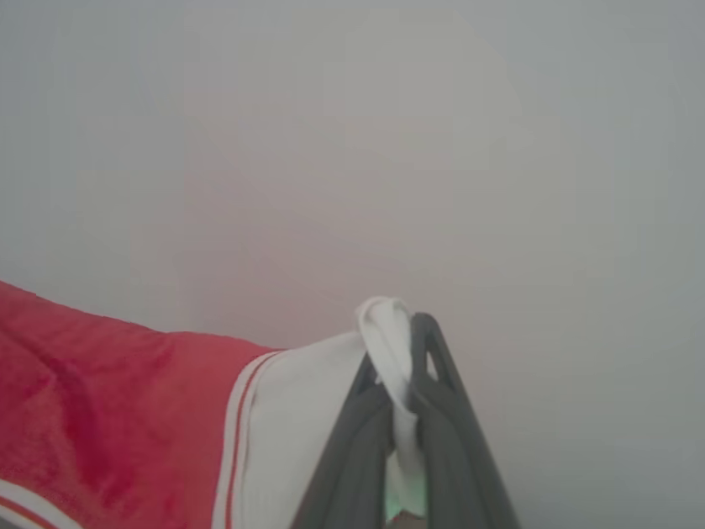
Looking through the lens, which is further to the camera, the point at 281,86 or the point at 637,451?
the point at 637,451

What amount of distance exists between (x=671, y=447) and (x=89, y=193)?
22.22 inches

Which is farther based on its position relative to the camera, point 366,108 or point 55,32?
point 55,32

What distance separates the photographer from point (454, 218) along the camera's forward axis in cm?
29.8

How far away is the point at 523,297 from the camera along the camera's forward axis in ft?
1.013

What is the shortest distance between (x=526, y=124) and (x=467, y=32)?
0.067 m

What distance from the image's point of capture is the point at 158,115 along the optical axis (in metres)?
0.338

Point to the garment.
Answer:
(29, 375)

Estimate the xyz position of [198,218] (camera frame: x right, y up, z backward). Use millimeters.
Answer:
(-131, 40, -373)

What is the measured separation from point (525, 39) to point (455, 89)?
0.162ft

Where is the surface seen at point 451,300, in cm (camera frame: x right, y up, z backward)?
(8.0, -2.9, -33.1)

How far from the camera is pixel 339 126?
295 millimetres

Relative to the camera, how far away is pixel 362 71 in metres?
0.272

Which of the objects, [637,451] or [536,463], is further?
[536,463]

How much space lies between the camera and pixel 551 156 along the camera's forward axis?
25.7 centimetres

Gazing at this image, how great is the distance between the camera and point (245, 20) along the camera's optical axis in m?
0.282

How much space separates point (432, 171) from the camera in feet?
0.943

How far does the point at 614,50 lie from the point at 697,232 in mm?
130
